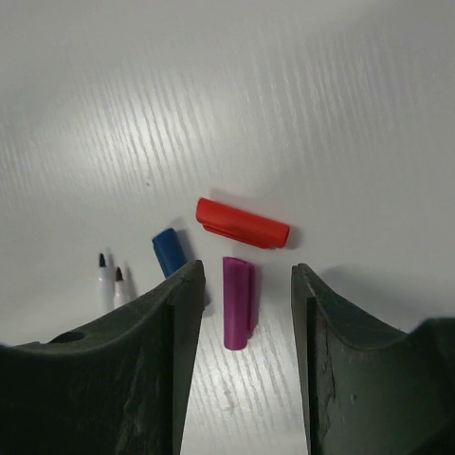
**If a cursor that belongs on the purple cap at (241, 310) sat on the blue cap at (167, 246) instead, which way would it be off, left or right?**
left

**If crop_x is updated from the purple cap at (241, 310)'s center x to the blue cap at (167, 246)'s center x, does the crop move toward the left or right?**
left

